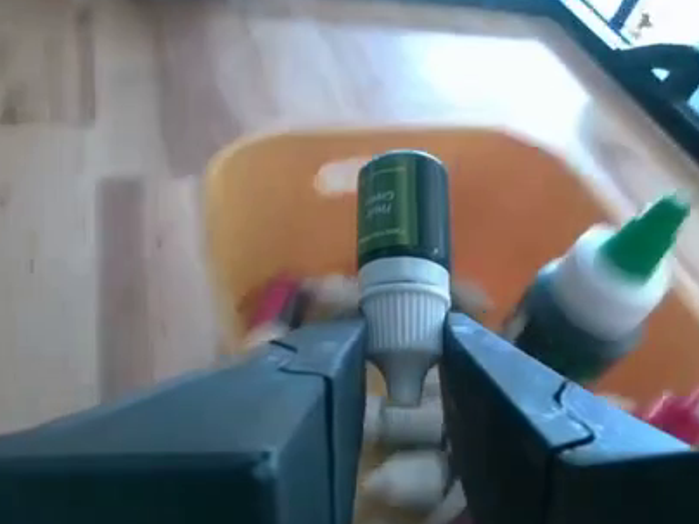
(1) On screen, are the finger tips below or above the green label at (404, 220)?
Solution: below
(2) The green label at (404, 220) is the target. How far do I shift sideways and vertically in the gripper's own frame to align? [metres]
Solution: left 0.001, then up 0.020
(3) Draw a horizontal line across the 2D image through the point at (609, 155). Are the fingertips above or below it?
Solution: below
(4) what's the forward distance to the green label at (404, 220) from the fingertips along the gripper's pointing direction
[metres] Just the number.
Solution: 0.008
